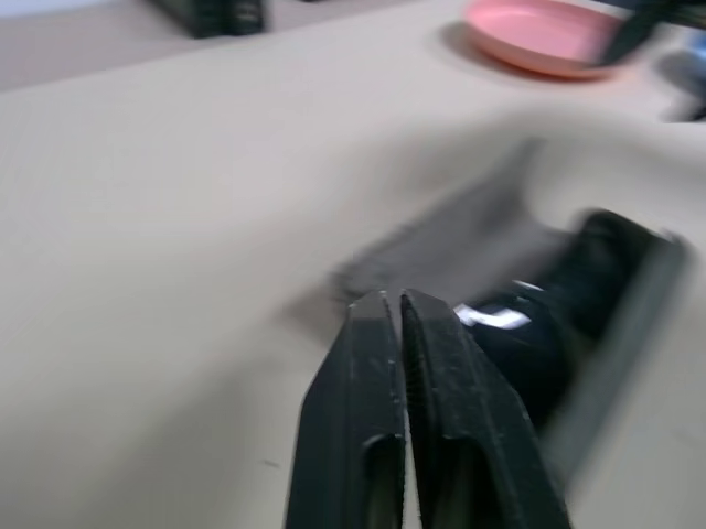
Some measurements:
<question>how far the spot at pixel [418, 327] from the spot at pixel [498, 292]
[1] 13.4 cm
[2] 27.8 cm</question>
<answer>1</answer>
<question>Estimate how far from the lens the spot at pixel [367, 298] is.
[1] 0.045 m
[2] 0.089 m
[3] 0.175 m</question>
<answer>2</answer>
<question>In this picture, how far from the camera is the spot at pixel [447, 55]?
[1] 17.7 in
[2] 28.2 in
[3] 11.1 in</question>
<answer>1</answer>
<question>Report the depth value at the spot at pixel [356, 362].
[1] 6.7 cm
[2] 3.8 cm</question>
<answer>1</answer>
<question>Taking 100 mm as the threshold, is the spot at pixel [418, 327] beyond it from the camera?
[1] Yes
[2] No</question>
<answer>2</answer>
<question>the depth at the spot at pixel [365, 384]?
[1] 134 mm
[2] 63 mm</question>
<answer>2</answer>
